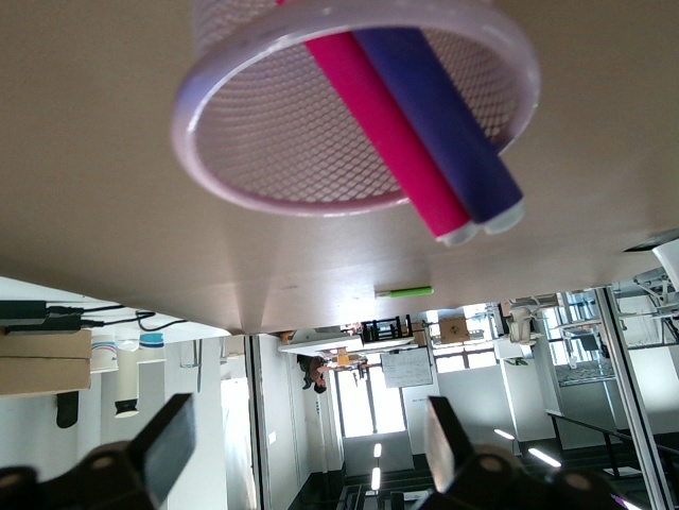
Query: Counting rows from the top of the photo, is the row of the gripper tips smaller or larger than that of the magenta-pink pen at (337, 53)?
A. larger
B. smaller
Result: A
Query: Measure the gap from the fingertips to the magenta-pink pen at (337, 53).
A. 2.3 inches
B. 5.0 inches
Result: B
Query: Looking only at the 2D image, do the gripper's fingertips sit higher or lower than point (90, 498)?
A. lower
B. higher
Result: B
